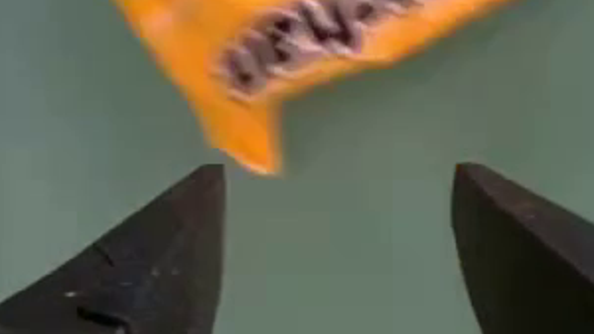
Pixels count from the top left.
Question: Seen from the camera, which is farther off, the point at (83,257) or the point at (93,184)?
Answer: the point at (93,184)

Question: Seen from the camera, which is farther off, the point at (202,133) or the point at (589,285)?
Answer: the point at (202,133)

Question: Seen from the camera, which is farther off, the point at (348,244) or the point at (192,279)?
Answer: the point at (348,244)

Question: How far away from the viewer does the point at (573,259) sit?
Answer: around 74 millimeters

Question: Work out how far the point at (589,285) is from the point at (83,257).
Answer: around 55 millimeters

